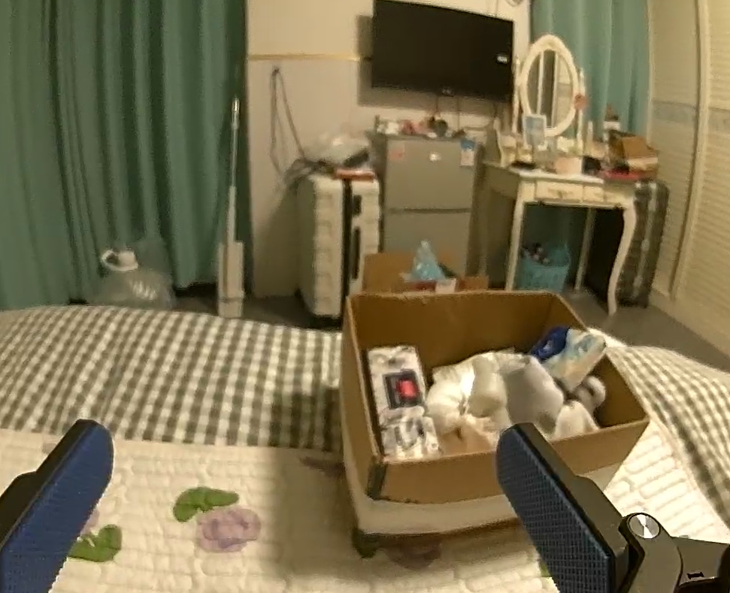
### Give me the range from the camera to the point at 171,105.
1.84 m

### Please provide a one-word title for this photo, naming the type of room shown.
Bedroom

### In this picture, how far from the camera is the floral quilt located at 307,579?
0.27 m

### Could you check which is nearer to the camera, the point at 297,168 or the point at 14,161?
the point at 14,161

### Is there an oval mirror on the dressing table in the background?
Yes, an oval mirror stands on the dressing table.

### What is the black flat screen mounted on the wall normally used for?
Watching television programmes

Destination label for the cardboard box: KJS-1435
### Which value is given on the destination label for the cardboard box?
KJS-1435

